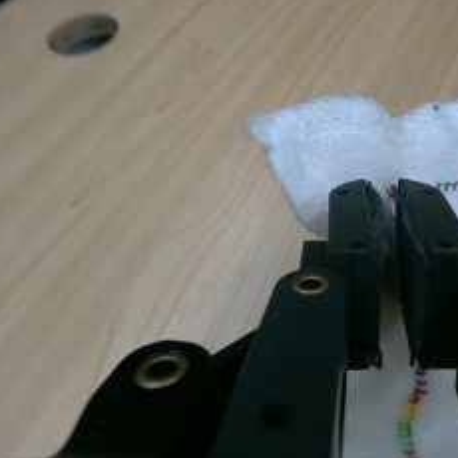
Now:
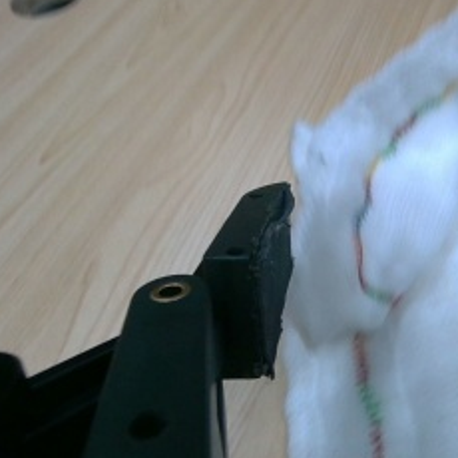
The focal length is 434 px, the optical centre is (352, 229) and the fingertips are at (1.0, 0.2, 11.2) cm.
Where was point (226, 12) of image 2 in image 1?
[254, 59]
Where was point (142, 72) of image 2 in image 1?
[172, 116]
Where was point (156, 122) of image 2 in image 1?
[184, 169]
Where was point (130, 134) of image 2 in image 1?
[159, 180]
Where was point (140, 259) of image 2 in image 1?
[165, 312]
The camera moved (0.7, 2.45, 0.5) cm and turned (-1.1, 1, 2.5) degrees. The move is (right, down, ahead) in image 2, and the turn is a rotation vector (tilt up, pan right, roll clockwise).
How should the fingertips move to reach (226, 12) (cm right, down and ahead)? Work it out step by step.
Match in image 1: (254, 59)
Lens distortion: small
With the camera's turn undone = (254, 59) rotated by (1.1, -1, -2.5) degrees = (238, 53)
Parallax in y = 53 − 12 = 41 px
Pixels from centre = 53 − 229 = -176 px
Depth = (focal length × move down − pixels from centre × move ahead) / parallax = (434 × 2.45 − (-176) × 0.5) / 41 = (1063.3 − (-88)) / 41 = 1151.3 / 41 = 28.1 cm
Right of the camera ≈ -8.3 cm
Down from the camera ≈ -14.2 cm
From the fingertips = (right, down, depth) − fingertips = (-8.3, -14.2, 28.1) − (1.0, 0.2, 11.2) = (-9.3, -14.4, 16.9) cm
Between the fingers? no
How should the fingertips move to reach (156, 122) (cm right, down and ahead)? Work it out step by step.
Match in image 1: (184, 169)
Lens distortion: small
With the camera's turn undone = (184, 169) rotated by (1.1, -1, -2.5) degrees = (172, 168)
Parallax in y = 168 − 122 = 46 px
Pixels from centre = 168 − 229 = -61 px
Depth = (focal length × move down − pixels from centre × move ahead) / parallax = (434 × 2.45 − (-61) × 0.5) / 46 = (1063.3 − (-30.5)) / 46 = 1093.8 / 46 = 23.8 cm
Right of the camera = (x − centre x) × depth / focal length = (156 − 352) × 23.8 / 434 = -10.7 cm
Down from the camera = (y − centre y) × depth / focal length = (122 − 229) × 23.8 / 434 = -5.9 cm
From the fingertips = (right, down, depth) − fingertips = (-10.7, -5.9, 23.8) − (1.0, 0.2, 11.2) = (-11.7, -6.1, 12.6) cm
Between the fingers? no
